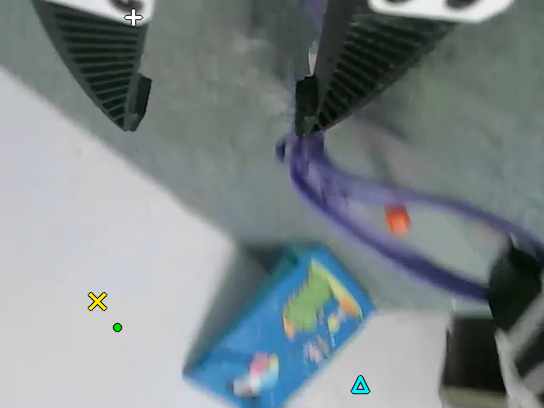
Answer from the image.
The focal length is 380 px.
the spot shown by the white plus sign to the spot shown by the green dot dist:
470 mm
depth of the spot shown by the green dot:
474 mm
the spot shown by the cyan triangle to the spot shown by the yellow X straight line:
609 mm
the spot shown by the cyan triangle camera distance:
824 mm
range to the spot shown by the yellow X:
462 mm
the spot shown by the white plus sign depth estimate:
73 mm
